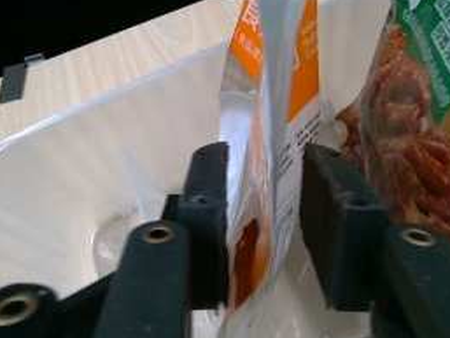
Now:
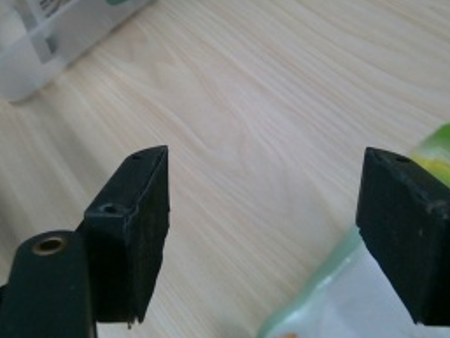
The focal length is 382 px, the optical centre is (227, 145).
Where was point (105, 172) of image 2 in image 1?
out of view
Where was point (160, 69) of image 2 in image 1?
out of view
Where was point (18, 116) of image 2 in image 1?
out of view
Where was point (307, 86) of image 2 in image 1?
out of view
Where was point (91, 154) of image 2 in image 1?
out of view
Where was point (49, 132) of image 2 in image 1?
out of view
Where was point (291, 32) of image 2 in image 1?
out of view
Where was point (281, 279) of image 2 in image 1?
out of view
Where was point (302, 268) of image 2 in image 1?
out of view
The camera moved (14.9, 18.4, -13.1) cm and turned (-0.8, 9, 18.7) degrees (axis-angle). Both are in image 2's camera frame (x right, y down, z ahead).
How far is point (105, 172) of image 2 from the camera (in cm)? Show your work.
In image 1: out of view, so can't triangulate
Estimated depth ≈ 26.8 cm
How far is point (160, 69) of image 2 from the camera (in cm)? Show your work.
In image 1: out of view, so can't triangulate
Estimated depth ≈ 30.5 cm
